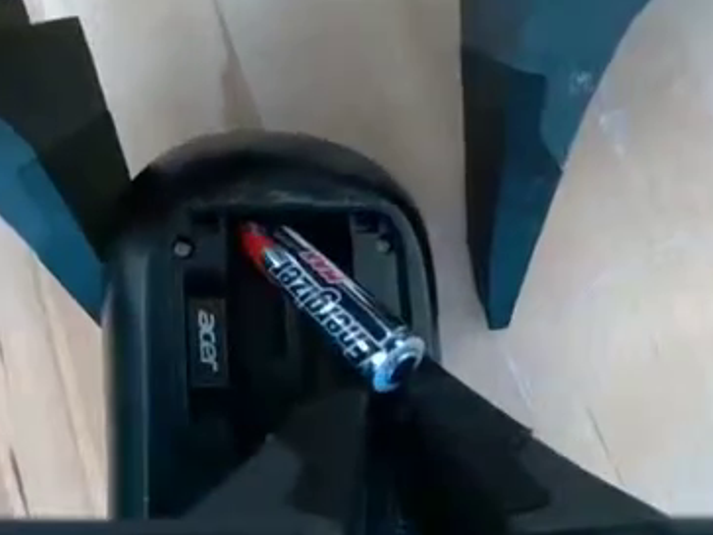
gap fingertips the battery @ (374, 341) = 0.020 m
